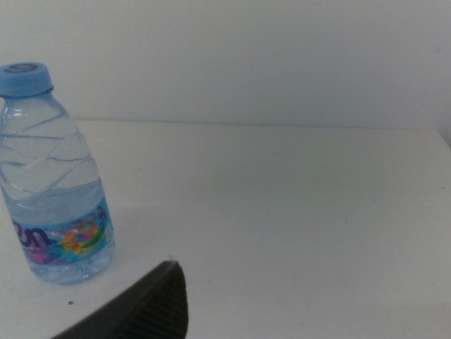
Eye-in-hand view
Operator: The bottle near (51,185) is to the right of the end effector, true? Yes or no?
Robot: no
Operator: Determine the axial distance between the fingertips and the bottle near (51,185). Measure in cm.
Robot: roughly 18.3 centimetres
